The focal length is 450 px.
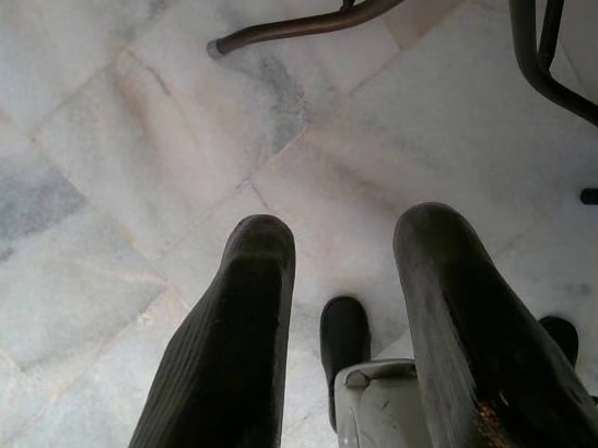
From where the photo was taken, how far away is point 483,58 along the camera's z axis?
0.655m

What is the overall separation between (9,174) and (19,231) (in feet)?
0.293

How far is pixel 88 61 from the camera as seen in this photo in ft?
2.272

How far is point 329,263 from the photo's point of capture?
2.156 ft

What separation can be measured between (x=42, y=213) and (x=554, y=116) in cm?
78.6

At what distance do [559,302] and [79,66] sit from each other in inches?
31.82

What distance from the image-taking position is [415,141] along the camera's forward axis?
65.6cm

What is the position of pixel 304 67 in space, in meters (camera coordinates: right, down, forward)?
(0.008, -0.238, 0.670)

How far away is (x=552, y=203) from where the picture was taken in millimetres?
642

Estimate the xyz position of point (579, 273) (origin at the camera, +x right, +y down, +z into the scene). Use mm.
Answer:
(413, 73, 638)

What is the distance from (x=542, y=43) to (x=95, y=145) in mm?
634

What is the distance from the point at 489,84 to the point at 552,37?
14.0 centimetres

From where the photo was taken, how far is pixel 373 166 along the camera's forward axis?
659mm

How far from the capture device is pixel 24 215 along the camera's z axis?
68.7 cm

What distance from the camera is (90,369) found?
2.195ft

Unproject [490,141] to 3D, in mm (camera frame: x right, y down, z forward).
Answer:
(285, -123, 649)

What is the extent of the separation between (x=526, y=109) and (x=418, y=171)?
0.188 m

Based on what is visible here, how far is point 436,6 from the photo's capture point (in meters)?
0.661
